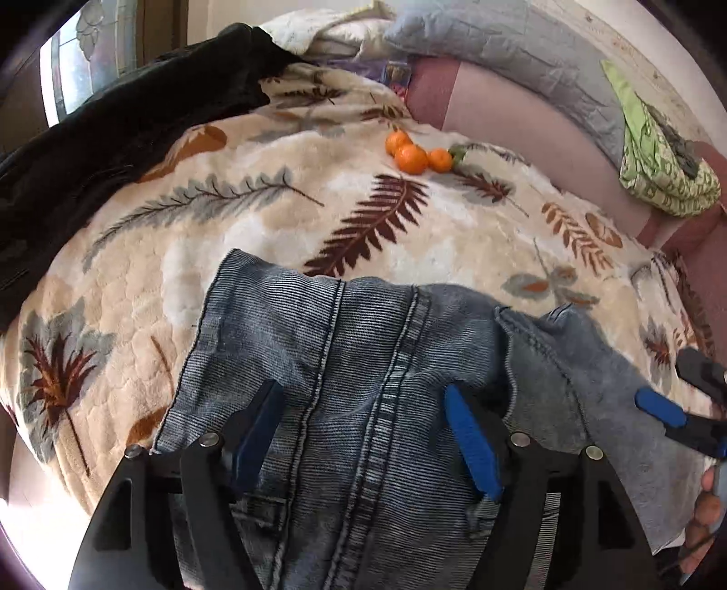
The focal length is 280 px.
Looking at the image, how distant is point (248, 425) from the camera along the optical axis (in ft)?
0.256

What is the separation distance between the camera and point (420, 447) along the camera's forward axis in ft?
0.324

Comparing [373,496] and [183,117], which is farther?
[183,117]

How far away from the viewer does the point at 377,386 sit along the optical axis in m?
0.113

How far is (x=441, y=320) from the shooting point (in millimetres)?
130

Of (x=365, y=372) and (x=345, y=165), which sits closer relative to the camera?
(x=365, y=372)

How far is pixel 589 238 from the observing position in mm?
311

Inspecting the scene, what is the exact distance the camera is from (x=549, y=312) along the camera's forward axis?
20.0cm

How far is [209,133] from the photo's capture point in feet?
0.797

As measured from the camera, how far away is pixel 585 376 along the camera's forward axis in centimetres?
16.2

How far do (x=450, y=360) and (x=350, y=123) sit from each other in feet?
1.222

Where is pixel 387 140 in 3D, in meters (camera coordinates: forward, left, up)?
(0.309, -0.033, 0.220)

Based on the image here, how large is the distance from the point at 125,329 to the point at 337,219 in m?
0.184

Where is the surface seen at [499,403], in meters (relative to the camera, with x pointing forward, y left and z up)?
(0.113, -0.063, -0.042)

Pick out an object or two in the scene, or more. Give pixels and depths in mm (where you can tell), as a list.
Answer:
- jeans (364, 363): 118 mm
- leaf-print blanket (282, 227): 198 mm
- black garment (114, 136)
- grey pillow (523, 50)
- green patterned cloth (659, 159)

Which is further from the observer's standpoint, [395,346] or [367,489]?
[395,346]

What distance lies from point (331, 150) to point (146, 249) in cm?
20.9

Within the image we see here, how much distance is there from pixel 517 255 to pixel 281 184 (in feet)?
0.788
